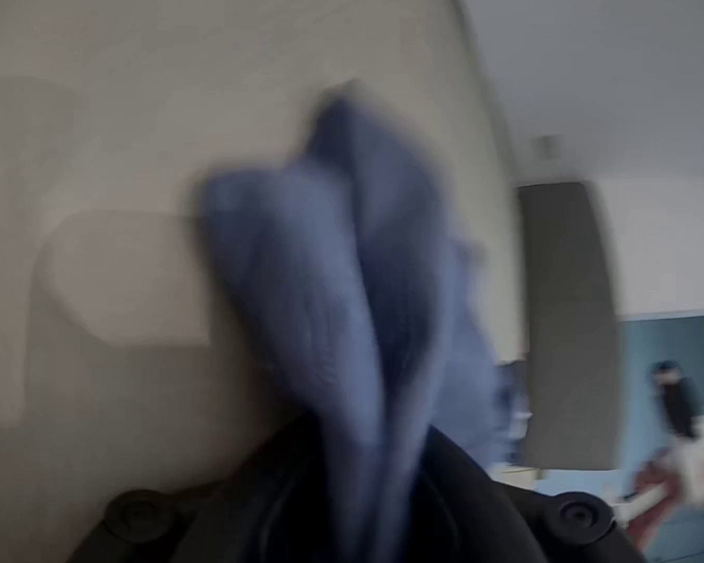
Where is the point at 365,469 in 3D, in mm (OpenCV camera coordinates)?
(3, 52, 72)

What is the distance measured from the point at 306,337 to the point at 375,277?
34 mm

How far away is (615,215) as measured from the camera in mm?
1176

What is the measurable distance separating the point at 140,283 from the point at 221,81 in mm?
71

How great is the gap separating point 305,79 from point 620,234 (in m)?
1.76

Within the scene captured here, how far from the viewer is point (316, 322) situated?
78mm

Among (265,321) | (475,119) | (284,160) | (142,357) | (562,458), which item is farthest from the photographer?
(562,458)

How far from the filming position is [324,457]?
0.250 feet

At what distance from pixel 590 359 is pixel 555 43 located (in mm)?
1358

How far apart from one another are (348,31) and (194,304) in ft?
0.61

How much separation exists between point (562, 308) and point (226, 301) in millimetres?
1452

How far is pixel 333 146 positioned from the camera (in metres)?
0.11

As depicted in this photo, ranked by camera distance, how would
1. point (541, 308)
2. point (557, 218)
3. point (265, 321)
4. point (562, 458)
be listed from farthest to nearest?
1. point (557, 218)
2. point (541, 308)
3. point (562, 458)
4. point (265, 321)

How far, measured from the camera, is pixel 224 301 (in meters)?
0.08

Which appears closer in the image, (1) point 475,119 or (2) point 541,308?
(1) point 475,119

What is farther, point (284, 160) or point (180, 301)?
point (284, 160)

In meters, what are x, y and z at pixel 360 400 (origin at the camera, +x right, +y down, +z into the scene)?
(0.002, 0.032, 0.076)

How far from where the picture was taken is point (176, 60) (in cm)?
6.4

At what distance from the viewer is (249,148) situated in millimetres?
92

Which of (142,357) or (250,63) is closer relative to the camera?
(142,357)

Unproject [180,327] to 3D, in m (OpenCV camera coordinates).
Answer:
(-0.046, 0.013, 0.072)

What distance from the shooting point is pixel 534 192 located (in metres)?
1.45

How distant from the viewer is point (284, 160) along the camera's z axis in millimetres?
106
